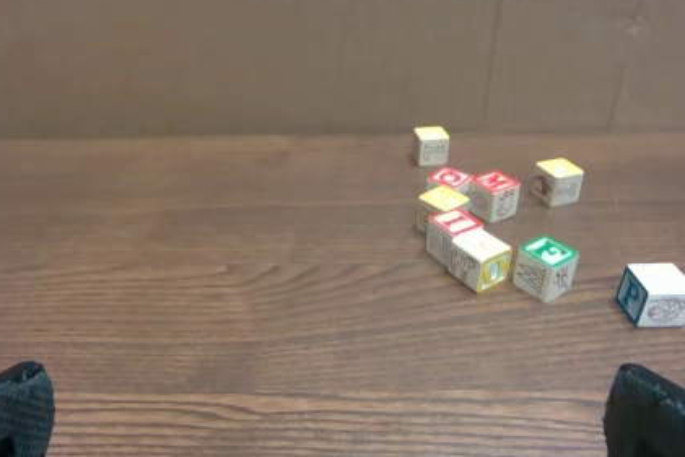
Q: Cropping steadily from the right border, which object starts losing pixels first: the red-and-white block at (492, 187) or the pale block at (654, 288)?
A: The pale block
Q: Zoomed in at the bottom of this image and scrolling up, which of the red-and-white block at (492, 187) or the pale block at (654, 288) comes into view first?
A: The pale block
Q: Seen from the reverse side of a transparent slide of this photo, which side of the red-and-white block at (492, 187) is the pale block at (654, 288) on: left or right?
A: Left
